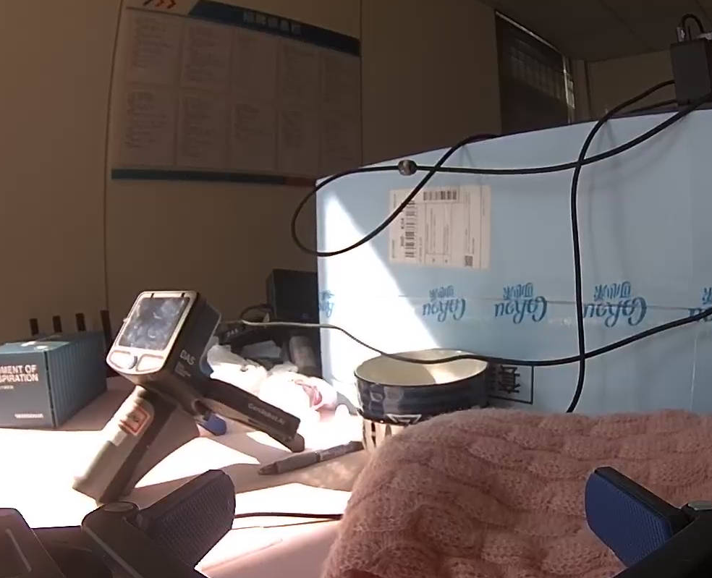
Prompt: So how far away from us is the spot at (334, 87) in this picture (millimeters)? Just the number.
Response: 2362

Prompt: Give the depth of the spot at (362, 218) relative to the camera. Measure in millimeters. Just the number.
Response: 562

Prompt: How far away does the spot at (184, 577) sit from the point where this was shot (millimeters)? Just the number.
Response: 75

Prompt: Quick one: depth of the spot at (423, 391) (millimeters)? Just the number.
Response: 391

